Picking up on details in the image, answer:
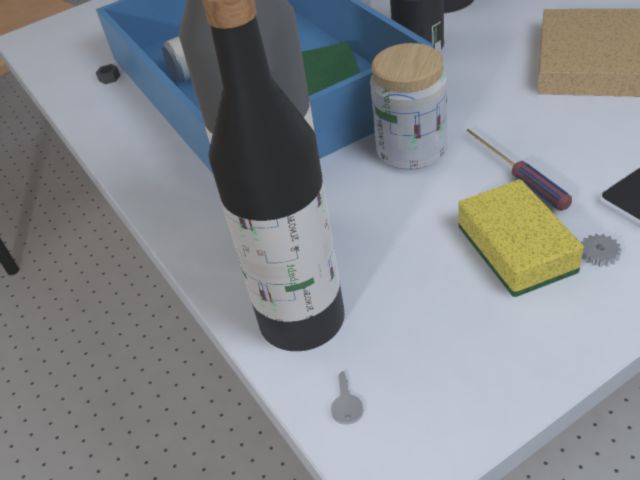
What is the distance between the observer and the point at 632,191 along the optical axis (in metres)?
0.682

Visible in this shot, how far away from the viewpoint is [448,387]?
1.858 ft

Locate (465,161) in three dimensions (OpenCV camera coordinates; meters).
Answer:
(0.151, -0.081, 0.757)

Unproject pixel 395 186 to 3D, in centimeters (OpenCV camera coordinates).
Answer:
(7.7, -5.4, 74.3)

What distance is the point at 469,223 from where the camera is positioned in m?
0.658

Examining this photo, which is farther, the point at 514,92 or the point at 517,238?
the point at 514,92

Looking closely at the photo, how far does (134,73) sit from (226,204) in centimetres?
48.4

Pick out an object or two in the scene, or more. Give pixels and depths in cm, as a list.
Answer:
- screwdriver [534, 180]: 69.8 cm
- jar [409, 105]: 69.7 cm

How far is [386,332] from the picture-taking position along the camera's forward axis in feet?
2.009

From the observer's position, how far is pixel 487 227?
0.637 meters

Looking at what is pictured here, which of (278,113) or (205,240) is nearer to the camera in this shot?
(278,113)

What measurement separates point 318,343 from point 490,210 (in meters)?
0.195

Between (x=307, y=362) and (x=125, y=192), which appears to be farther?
(x=125, y=192)

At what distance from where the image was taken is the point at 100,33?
1.073 meters

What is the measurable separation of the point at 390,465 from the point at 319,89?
445 mm

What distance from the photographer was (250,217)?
19.95 inches

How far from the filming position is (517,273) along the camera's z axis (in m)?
0.599

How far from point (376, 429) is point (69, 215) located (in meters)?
1.437
